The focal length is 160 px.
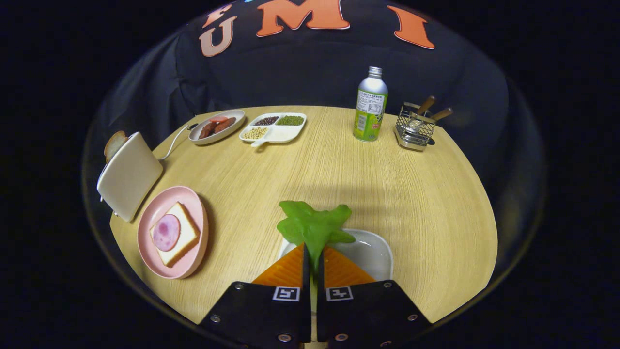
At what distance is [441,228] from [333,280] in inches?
8.90

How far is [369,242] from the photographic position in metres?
0.181

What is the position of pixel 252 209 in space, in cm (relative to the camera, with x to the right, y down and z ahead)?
(-9.9, 5.1, 23.5)

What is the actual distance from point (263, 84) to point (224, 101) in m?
0.354

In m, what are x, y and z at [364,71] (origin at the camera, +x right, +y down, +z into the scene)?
(0.181, -0.465, 0.429)

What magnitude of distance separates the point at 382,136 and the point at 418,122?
4.22 inches

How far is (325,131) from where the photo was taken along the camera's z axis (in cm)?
37.9

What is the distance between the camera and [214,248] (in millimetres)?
183

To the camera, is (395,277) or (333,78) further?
(333,78)

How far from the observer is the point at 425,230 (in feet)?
0.630

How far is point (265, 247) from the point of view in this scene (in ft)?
0.625

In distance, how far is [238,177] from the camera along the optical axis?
28.5cm

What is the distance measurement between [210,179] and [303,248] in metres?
0.267

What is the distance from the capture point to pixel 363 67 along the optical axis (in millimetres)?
417

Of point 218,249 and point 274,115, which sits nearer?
point 218,249

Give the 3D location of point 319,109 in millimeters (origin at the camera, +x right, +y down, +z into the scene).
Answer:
(15, -273, 483)

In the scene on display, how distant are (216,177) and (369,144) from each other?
0.344 metres

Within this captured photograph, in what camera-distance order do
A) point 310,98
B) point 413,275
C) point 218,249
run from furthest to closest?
1. point 310,98
2. point 218,249
3. point 413,275

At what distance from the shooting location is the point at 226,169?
30.1cm

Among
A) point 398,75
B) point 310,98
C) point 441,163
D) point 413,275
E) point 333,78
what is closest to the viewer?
point 413,275

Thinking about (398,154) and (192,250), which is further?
(398,154)

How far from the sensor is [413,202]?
0.752 feet

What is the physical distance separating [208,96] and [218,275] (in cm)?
114.8
